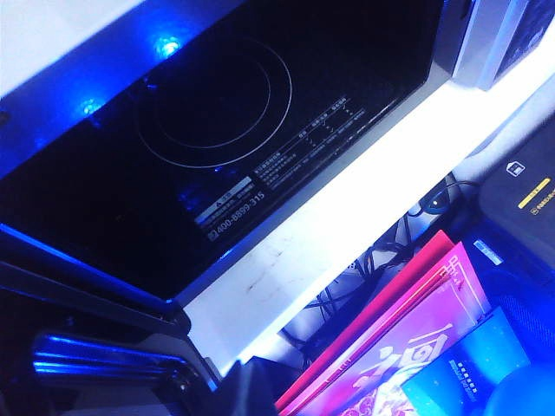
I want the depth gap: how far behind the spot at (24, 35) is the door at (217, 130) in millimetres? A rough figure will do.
243
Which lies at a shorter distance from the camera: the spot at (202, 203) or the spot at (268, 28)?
spot at (202, 203)
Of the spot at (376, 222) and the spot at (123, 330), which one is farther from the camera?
spot at (376, 222)
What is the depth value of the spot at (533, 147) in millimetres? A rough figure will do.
631
